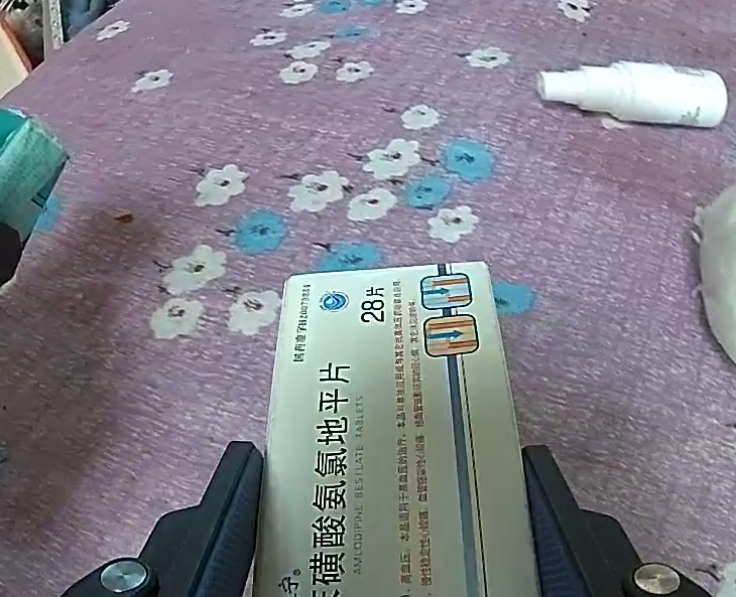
**Question:** Estimate how far the white medicine box at <395, 508> lies from the white spray bottle at <637, 97> in the physical scene. Report lengths in m. Number only.
**Answer:** 0.245

**Question:** So how far away from us is the surface at <732, 245> in this picture, in m? Number only.
**Answer:** 0.182

**Question:** distance from camera to the white spray bottle at <637, 97>, in m? Number only.
**Answer:** 0.269

**Question:** How far is it from the surface at <468, 130> over to the surface at <612, 336>, in m? Number only.
**Answer:** 0.124

**Question:** please estimate depth for the white medicine box at <395, 508>
Report lengths in m. Number only.
**Answer:** 0.108

